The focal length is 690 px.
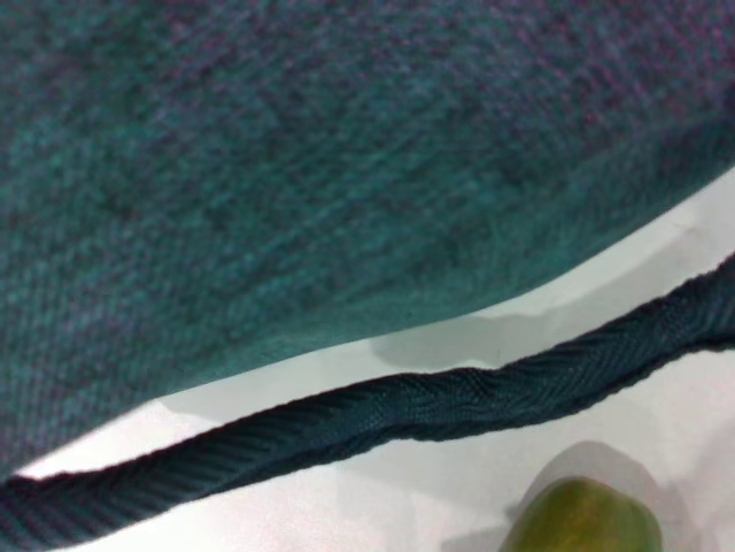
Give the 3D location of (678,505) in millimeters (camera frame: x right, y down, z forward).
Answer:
(97, 73, 225)

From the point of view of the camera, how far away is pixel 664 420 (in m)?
0.22

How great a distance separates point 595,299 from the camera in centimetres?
22.0

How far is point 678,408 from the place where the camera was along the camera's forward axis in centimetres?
22.1

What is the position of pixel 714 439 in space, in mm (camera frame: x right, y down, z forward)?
(106, 50, 220)

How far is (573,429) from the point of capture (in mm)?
230

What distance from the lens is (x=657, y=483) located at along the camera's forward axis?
0.23 metres

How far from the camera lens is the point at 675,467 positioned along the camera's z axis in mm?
224

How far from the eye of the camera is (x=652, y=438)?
0.736 ft

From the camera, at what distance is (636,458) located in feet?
0.74

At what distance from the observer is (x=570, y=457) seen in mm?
232

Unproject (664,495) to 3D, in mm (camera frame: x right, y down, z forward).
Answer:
(93, 70, 226)
